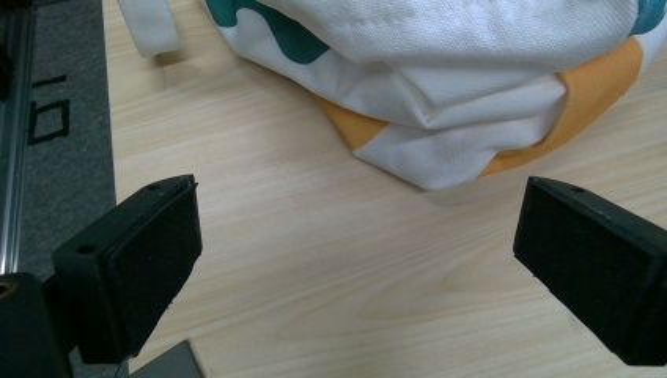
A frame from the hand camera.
Q: From where the camera stands, is the spot at column 612, row 243 or the grey floor strip @ column 55, row 142 closer? Reply in plain English.
A: The spot at column 612, row 243 is nearer.
Q: is the spot at column 571, row 303 nearer to camera compared to the spot at column 505, row 293
Yes or no?
A: yes
Q: Can you tell if the spot at column 76, row 290 is more than 4 centimeters away from the camera? Yes or no?
A: yes
Q: distance from camera to the spot at column 186, row 73? A rough figure will do. Reply in plain English.
A: I'd say 22 centimeters.
Q: Which one is closer up, the spot at column 98, row 191 or the spot at column 403, row 320? Reply in plain English.
A: The closer one is the spot at column 403, row 320.
